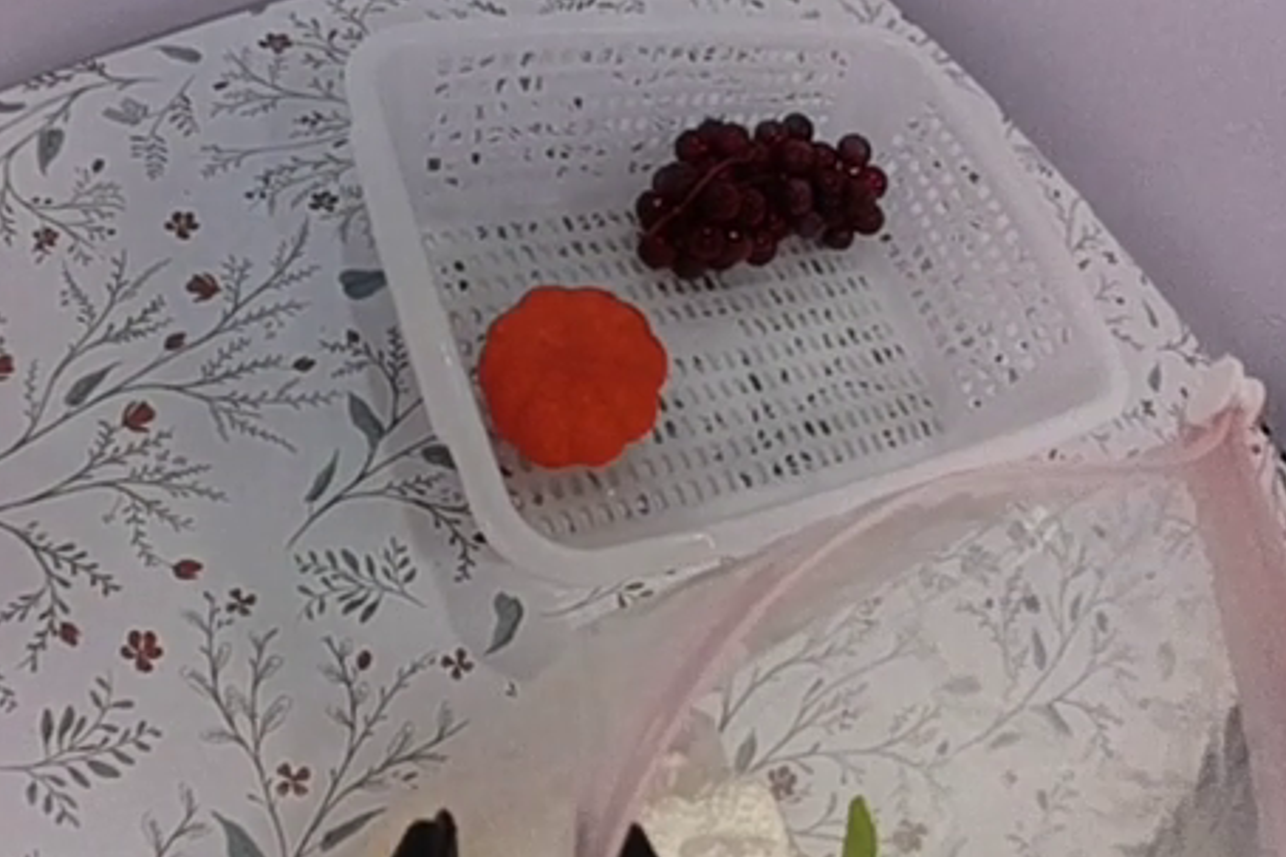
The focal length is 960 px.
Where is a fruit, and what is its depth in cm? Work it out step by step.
Position in the image: (572, 374)
Opposite edges: (572, 289), (572, 465)
Apparent span = 465 - 289 = 176 px
Actual span ≈ 7.4 cm
Depth = focal length * actual span / apparent span = 960 * 7.4 / 176 = 40.4 cm
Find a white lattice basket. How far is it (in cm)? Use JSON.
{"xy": [835, 380], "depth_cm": 50.5}
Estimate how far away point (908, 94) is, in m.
0.516
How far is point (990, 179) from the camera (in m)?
0.478
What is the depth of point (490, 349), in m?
0.404
